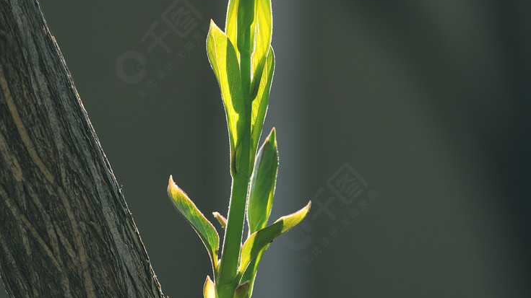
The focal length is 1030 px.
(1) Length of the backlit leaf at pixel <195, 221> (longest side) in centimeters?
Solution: 1.3 centimeters
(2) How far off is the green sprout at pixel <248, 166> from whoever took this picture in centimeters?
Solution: 12.4 centimeters
